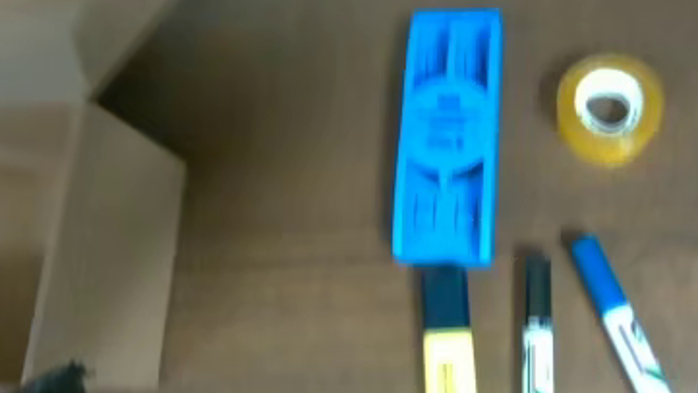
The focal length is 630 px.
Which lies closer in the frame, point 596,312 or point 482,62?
point 596,312

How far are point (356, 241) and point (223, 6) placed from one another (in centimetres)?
18.9

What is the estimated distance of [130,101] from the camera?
0.425 m

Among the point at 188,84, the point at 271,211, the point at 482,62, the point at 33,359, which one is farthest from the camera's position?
the point at 188,84

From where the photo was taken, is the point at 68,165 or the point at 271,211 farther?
the point at 271,211

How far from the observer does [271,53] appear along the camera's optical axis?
40.7cm

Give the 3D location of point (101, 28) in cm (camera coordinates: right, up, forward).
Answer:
(-13.2, 9.0, 34.3)

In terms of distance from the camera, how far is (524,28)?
36.6 centimetres

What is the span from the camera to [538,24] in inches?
14.34

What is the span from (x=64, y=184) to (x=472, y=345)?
21.5cm

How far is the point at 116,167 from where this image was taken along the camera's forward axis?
0.336m

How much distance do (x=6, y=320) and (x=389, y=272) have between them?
241 mm

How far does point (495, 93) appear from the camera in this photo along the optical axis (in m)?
0.335

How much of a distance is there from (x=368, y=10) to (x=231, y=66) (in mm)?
96

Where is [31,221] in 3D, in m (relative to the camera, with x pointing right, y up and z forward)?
(-0.202, -0.015, 0.419)

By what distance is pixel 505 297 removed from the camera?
1.085 feet

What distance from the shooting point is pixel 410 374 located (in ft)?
1.096

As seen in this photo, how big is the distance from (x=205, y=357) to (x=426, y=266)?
135 mm

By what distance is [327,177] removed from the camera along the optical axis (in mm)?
374

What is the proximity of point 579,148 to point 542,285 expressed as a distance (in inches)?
3.14

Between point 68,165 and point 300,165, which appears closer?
point 68,165

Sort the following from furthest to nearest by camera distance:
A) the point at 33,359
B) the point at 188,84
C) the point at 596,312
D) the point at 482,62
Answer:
the point at 188,84 > the point at 482,62 > the point at 596,312 > the point at 33,359

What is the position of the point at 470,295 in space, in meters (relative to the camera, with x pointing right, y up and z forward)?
(0.066, -0.053, 0.336)
